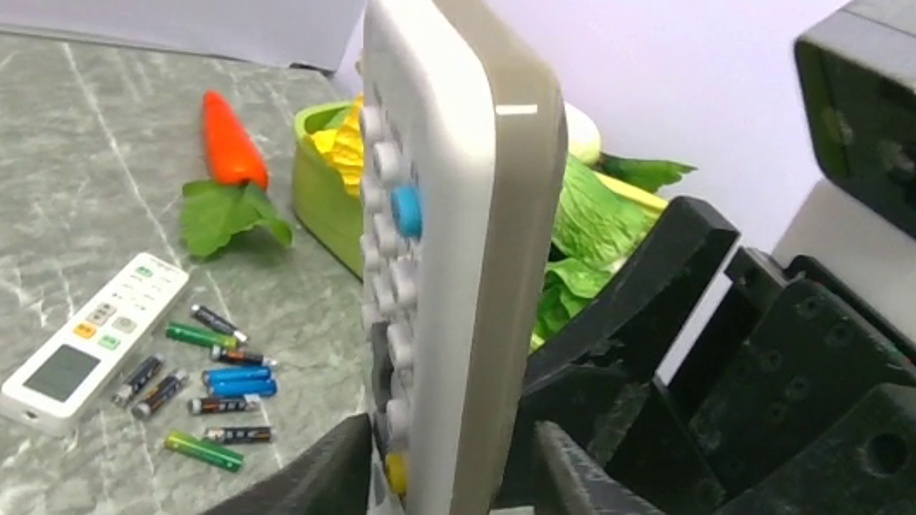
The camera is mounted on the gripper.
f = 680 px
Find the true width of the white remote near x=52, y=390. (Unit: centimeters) About 4.0 centimeters.
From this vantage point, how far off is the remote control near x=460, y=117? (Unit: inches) About 3.0 inches.
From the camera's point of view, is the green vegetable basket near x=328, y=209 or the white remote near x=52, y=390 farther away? The green vegetable basket.
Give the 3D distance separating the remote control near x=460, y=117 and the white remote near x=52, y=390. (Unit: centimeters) About 34.9 centimeters.
